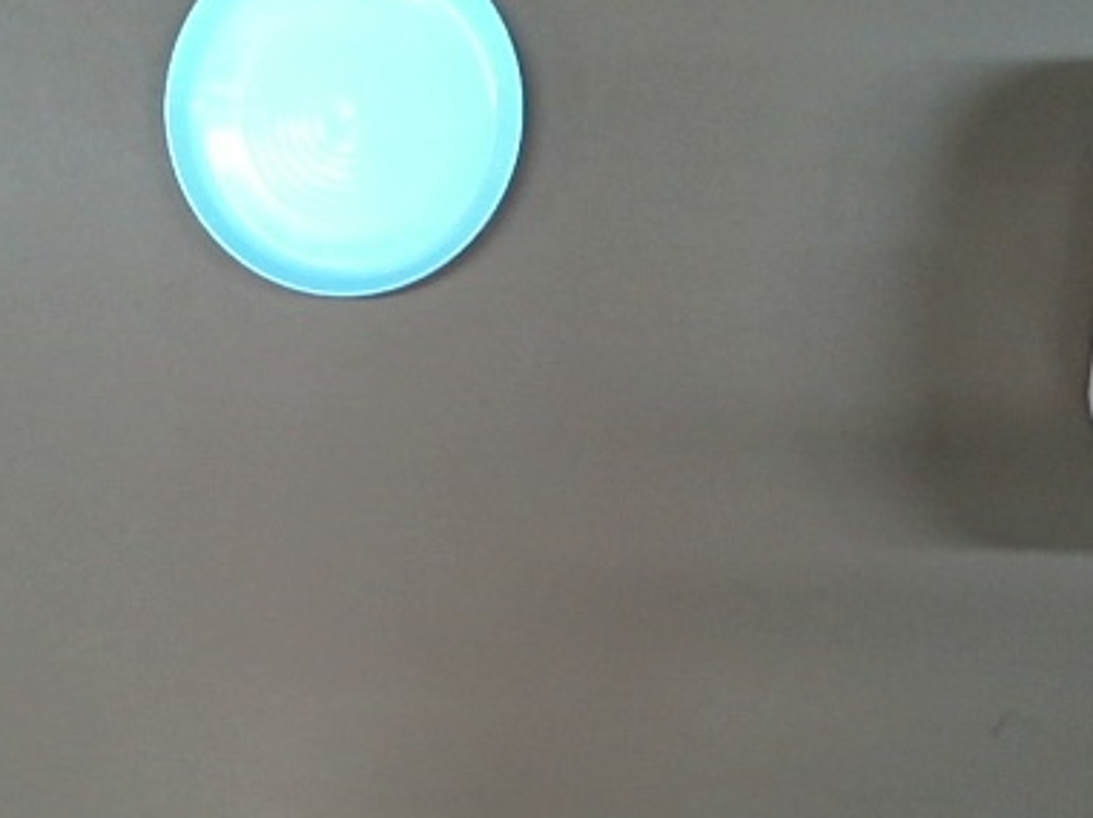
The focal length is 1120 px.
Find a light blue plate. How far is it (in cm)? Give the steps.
Pixel: (342, 113)
Endpoints: (164, 109), (520, 109)
Apparent size = 520 − 164 = 356 px
True size ≈ 18.6 cm
Distance from the camera = focal length × true size / apparent size = 1120 × 18.6 / 356 = 58.5 cm
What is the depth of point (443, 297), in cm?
60.7
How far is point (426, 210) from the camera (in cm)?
59.2
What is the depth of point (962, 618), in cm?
62.6
